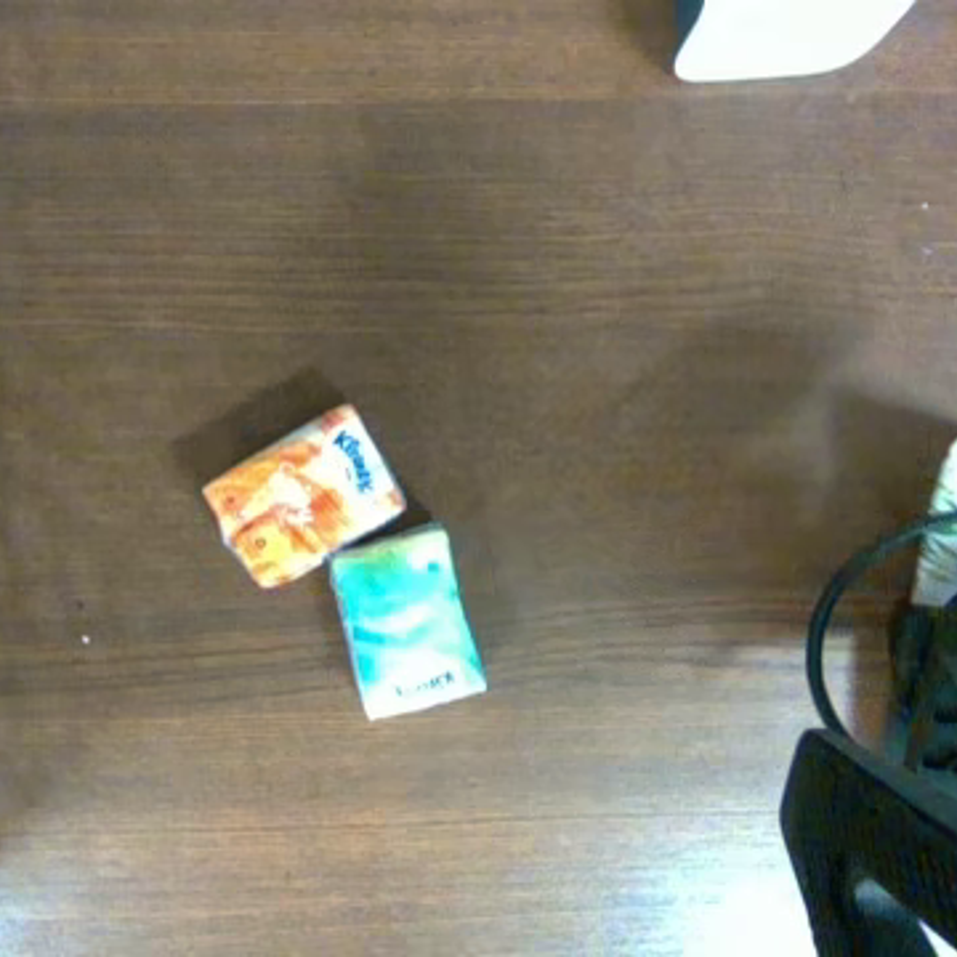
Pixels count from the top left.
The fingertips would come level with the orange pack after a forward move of 0.263 m.
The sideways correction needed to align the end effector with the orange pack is 0.026 m to the left.
